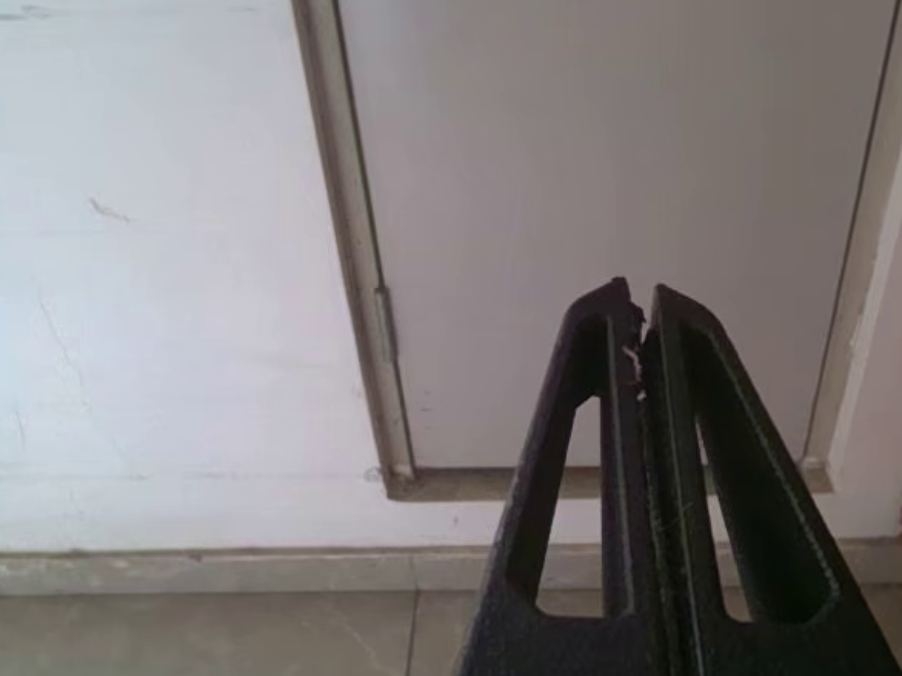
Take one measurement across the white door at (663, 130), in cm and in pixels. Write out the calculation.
Real size ≈ 49.8 cm
Edges: (360, 130), (868, 130)
Apparent size = 868 - 360 = 508 px
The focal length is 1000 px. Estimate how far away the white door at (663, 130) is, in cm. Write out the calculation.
Distance = focal length * real size / apparent size = 1000 * 49.8 / 508 = 98.0 cm
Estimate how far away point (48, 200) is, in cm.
100.1
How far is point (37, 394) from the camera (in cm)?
117.6
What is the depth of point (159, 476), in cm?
126.6
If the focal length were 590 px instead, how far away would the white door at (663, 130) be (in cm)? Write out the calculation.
Distance = focal length * real size / apparent size = 590 * 49.8 / 508 = 57.8 cm
